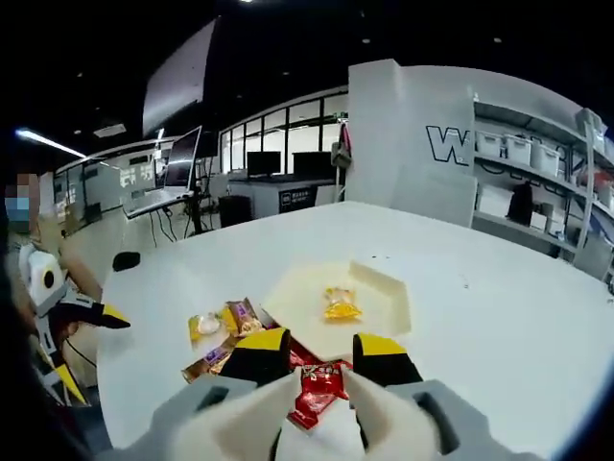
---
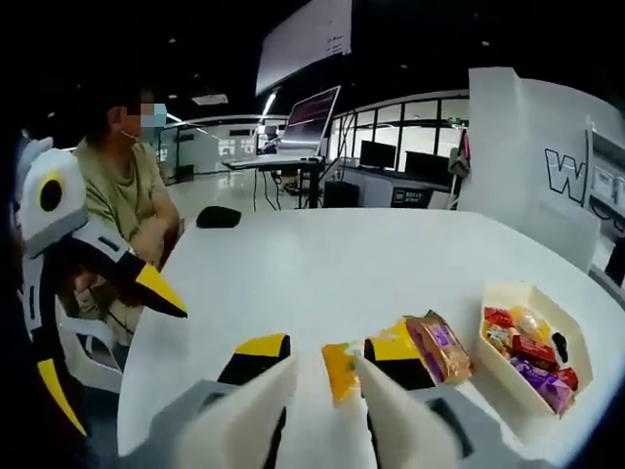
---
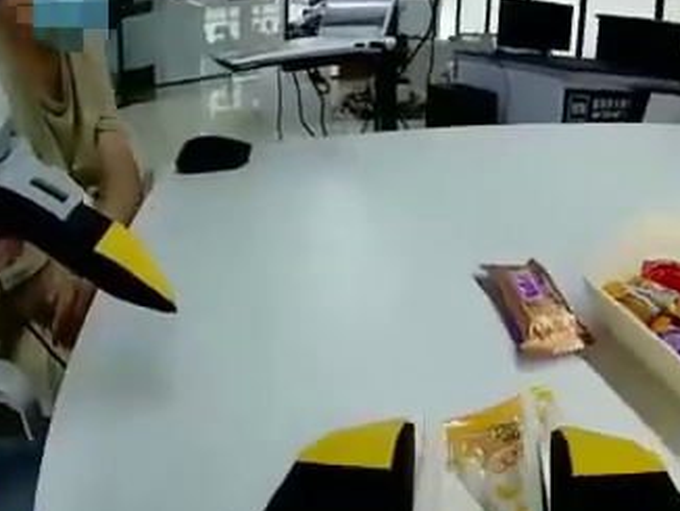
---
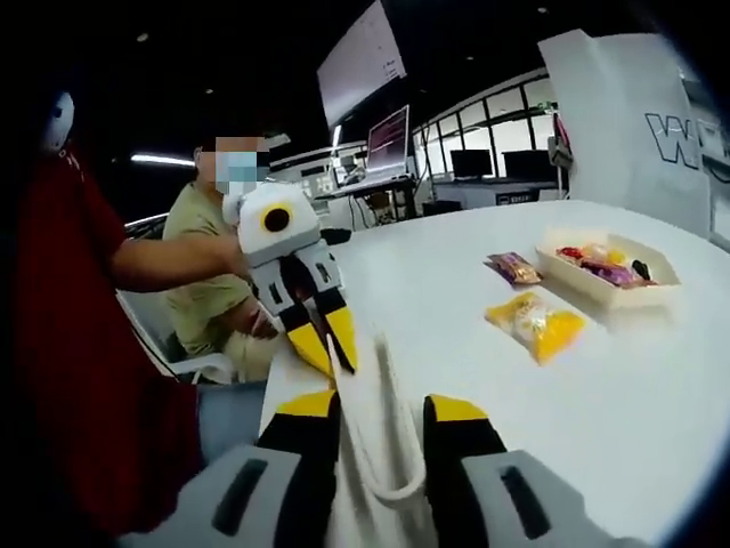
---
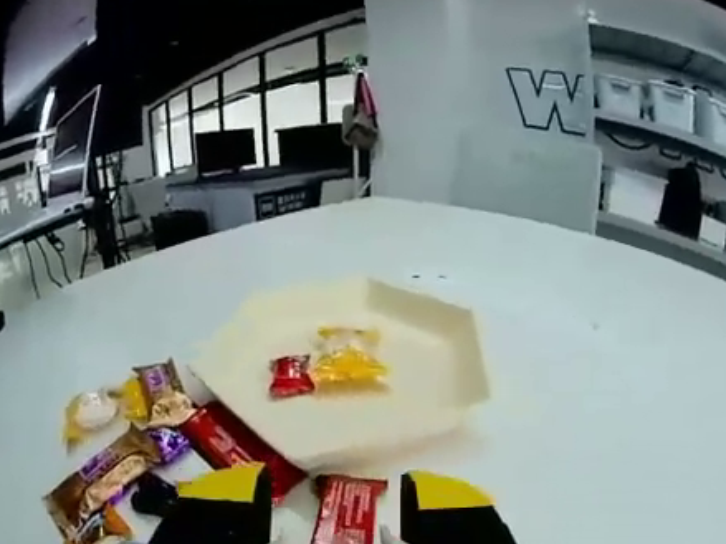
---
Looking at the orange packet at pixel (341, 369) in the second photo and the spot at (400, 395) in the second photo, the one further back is the orange packet at pixel (341, 369) in the second photo.
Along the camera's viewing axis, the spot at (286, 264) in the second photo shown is twenty-seven centimetres out.
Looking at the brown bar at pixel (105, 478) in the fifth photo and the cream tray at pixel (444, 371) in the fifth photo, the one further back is the cream tray.
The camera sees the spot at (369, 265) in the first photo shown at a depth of forty-four centimetres.
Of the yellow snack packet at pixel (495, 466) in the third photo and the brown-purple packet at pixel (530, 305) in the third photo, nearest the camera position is the yellow snack packet.
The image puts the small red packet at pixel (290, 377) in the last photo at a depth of twenty-three centimetres.
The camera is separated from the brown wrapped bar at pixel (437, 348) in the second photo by thirteen centimetres.
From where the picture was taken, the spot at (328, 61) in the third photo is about sixty-six centimetres away.
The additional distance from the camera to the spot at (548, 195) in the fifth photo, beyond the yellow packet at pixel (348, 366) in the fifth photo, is sixty-five centimetres.
